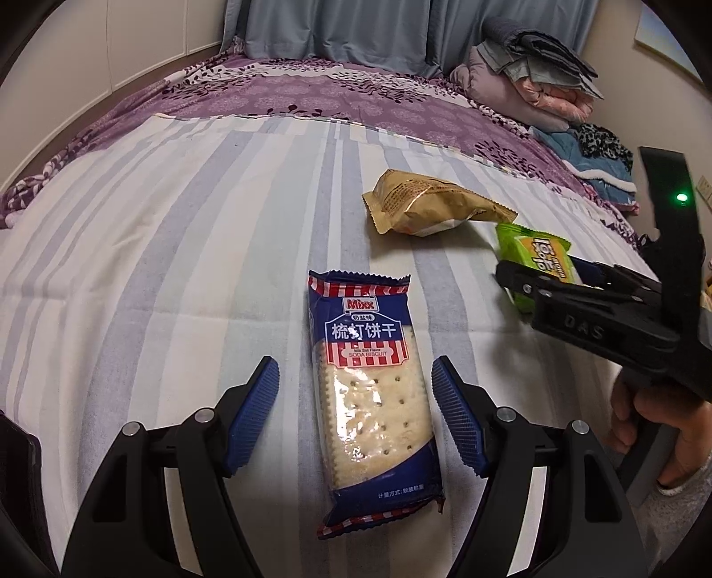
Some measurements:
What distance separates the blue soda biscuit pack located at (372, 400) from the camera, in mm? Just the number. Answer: 103
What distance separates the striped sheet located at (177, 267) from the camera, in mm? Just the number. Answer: 147
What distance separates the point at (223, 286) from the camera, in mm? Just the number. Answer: 145
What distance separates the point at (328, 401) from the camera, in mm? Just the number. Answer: 101
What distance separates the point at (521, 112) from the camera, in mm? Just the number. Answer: 865
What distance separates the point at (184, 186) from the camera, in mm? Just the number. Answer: 198
